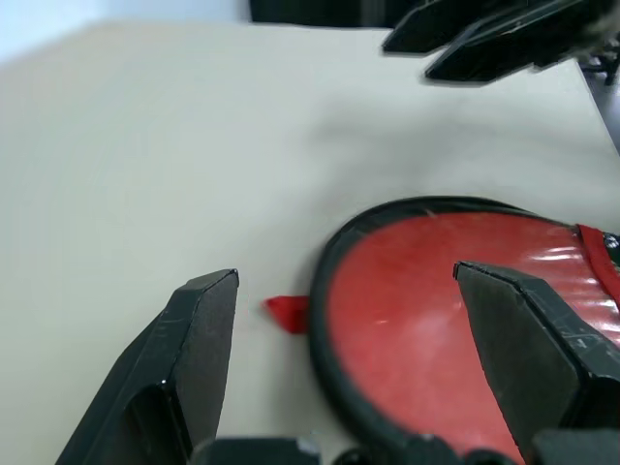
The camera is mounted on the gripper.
Next: depth of point 591,26 minus depth of point 211,295.
A: 15.6 cm B: 8.2 cm
-> B
Next: depth of point 419,315 minus depth of point 578,371.
A: 13.5 cm B: 6.9 cm C: 26.1 cm D: 50.7 cm
-> A
Next: depth of point 606,284 minus depth of point 578,417.
A: 14.6 cm B: 32.7 cm C: 21.9 cm
-> A
what is distance of point 553,294 to the camera
A: 5.0 cm B: 7.5 cm C: 3.3 cm
-> B
If I drew a straight line from point 591,26 to point 211,295, how long would it be?
A: 19.8 cm B: 13.7 cm
-> A
